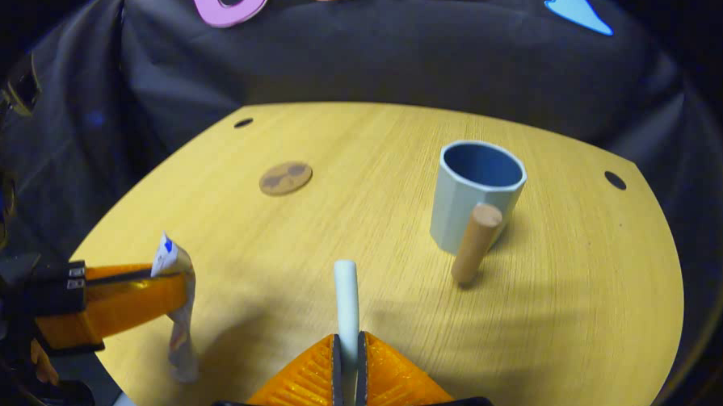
far object the light blue cup at (474,191) vs point (511,78):
Point (511,78)
point (297,305) depth from viewpoint:
220 millimetres
point (362,274) range from camera:
244 millimetres
Euclidean point (362,274)–the light blue cup at (474,191):
137 millimetres
relative depth point (475,133) wrt point (299,390):
386 millimetres
